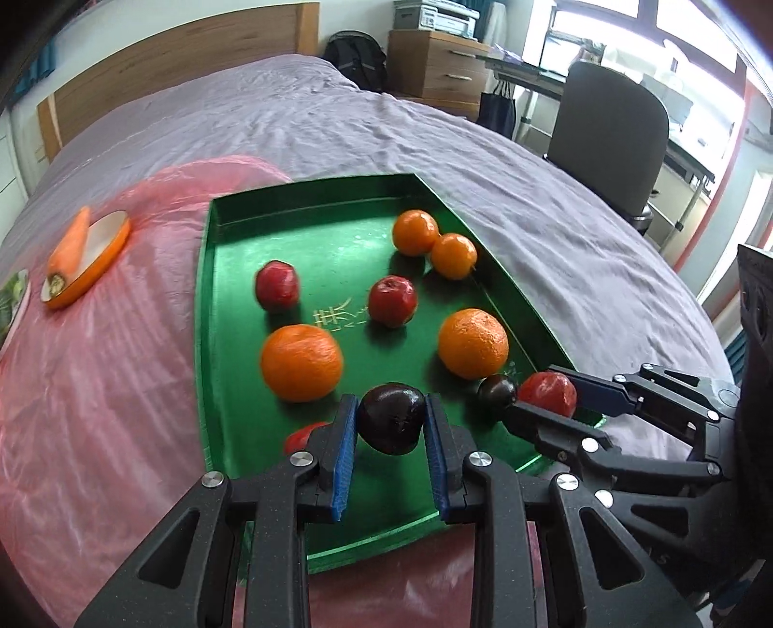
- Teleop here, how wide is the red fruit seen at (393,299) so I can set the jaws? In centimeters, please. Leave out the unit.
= 3.2
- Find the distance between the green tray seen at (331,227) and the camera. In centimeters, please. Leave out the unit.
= 26.6
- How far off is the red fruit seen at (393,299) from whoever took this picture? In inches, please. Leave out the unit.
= 7.4
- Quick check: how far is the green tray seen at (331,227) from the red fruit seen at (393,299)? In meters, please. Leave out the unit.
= 0.124
